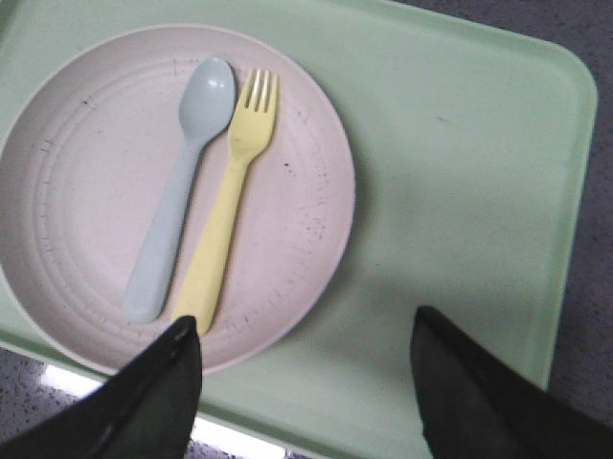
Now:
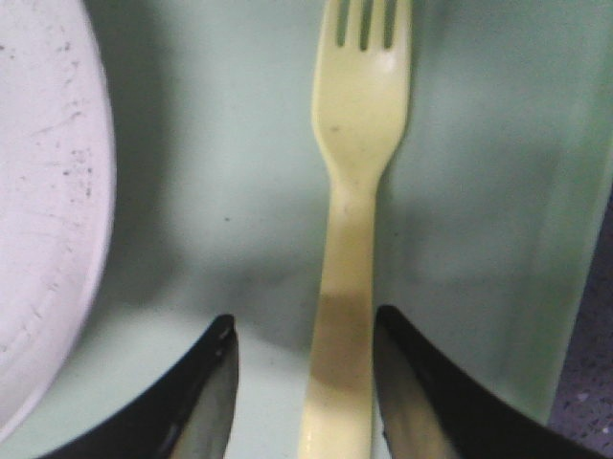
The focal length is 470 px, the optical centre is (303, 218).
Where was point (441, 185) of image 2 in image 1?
[485, 264]
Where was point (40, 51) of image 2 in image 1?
[309, 175]
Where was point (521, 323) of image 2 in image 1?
[527, 343]
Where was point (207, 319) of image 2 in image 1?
[356, 317]
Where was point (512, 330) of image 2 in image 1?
[522, 347]
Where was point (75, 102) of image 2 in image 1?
[321, 198]
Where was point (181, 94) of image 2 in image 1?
[363, 203]
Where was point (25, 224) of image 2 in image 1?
[281, 249]
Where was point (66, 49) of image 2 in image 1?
[324, 175]
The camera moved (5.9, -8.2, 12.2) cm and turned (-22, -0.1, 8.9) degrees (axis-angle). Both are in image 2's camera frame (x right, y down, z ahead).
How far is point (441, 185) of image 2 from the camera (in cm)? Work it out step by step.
In image 1: (485, 264)
Lens distortion: small
With the camera's turn undone = (485, 264) rotated by (22, 0.1, -8.9) degrees = (486, 49)
Shift in y = 49 - 185 = -136 px
Pixels from centre = 49 - 218 = -169 px
Depth = (focal length * move down - pixels from centre * move ahead) / shift = (470 * (-8.2) - (-169) * 12.2) / (-136) = (-3854 - (-2061.8)) / (-136) = -1792.2 / (-136) = 13.2 cm
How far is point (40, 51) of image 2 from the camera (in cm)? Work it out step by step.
In image 1: (309, 175)
Lens distortion: small
With the camera's turn undone = (309, 175) rotated by (22, 0.1, -8.9) degrees = (288, -24)
Shift in x = 288 - 40 = 248 px
Pixels from centre = 288 - 303 = -15 px
Depth = (focal length * move right - pixels from centre * move ahead) / shift = (470 * 5.9 - (-15) * 12.2) / 248 = (2773 - (-183)) / 248 = 2956 / 248 = 11.9 cm
